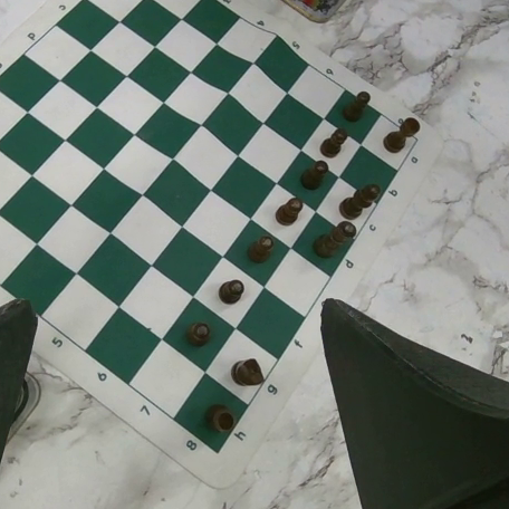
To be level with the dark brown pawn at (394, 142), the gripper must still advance 9.3 inches.
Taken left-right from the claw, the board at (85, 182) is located 3.0 inches to the left.
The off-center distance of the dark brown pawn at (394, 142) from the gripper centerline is 6.6 inches to the right.
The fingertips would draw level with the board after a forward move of 7.3 inches.
